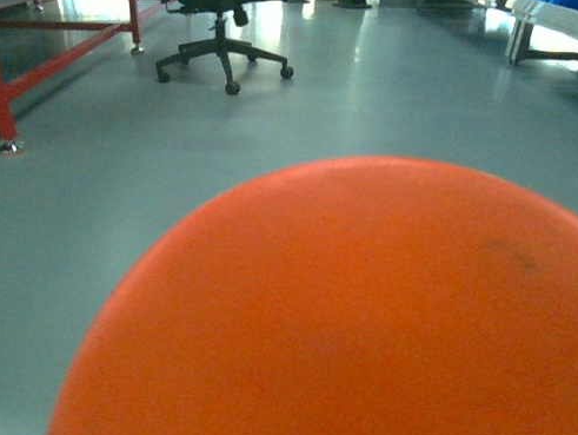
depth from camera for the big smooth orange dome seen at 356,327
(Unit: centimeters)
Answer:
About 9.8 centimeters.
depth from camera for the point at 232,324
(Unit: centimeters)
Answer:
About 9.7 centimeters.
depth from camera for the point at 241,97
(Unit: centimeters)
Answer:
About 203.9 centimeters.
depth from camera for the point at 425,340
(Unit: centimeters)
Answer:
About 9.8 centimeters.
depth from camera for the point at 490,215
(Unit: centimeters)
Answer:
About 11.7 centimeters.
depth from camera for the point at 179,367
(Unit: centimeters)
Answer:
About 9.2 centimeters.
